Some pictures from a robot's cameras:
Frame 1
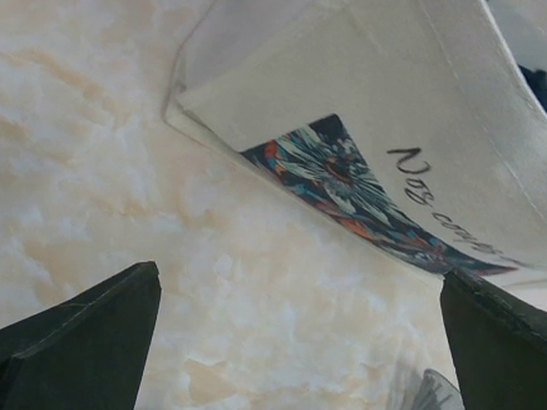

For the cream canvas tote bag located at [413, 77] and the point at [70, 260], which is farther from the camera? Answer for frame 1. The point at [70, 260].
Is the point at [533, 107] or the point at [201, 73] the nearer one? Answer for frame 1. The point at [533, 107].
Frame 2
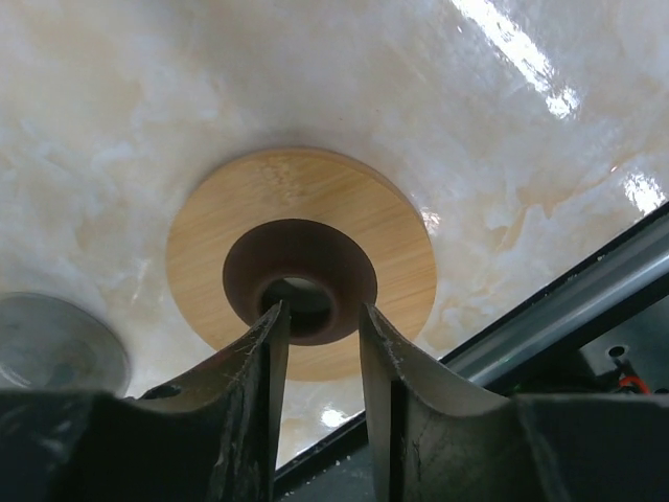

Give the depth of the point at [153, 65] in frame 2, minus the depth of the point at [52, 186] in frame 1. -15.5 centimeters.
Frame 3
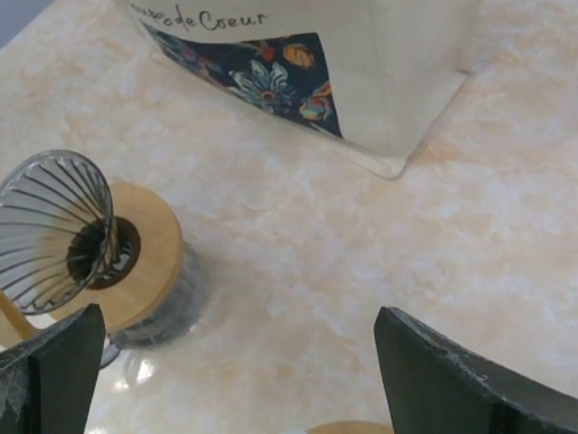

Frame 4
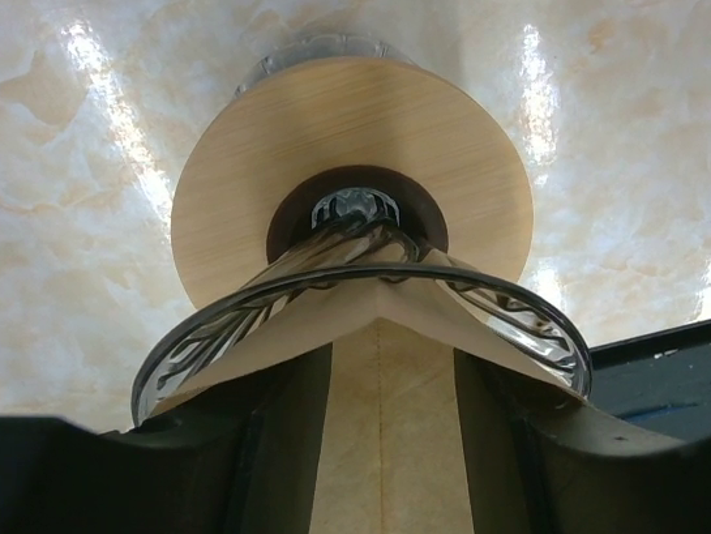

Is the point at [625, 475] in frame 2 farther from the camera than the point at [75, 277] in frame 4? No.
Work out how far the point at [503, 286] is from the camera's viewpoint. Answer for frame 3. 42.5 centimeters.
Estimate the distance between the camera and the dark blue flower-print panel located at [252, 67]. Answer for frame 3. 44.3 centimeters.
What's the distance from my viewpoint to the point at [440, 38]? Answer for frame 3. 45.2 centimeters.
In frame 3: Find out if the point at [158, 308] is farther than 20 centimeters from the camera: Yes.
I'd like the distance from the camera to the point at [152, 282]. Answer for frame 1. 14.5 centimeters.
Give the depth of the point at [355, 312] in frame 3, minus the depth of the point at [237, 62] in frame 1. 17.4 centimeters.
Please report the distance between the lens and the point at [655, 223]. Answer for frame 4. 29.9 centimeters.
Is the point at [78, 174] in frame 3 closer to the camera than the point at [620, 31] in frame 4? No.
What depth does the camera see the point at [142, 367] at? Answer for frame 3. 44.1 centimeters.
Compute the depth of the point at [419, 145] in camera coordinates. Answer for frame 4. 15.4 centimeters.
